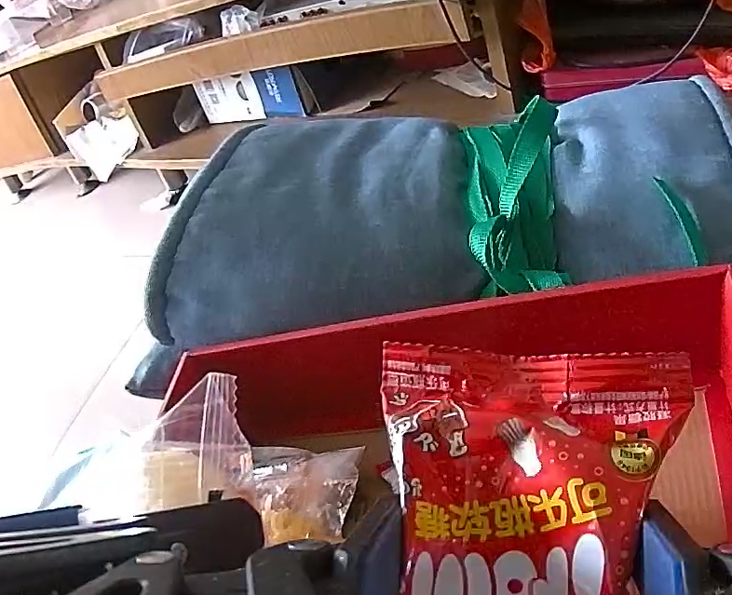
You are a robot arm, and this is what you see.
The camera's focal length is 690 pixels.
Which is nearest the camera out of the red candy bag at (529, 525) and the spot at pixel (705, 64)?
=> The red candy bag at (529, 525).
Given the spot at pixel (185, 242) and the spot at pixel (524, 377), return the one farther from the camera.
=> The spot at pixel (185, 242).
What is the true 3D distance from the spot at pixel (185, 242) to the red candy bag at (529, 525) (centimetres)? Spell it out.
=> Thirty-one centimetres.
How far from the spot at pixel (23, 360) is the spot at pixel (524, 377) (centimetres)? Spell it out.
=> One hundred twenty-three centimetres.
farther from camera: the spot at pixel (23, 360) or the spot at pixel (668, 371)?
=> The spot at pixel (23, 360).
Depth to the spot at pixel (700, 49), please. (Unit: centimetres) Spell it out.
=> Seventy-three centimetres.
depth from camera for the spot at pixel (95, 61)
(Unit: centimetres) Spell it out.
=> One hundred forty-nine centimetres.
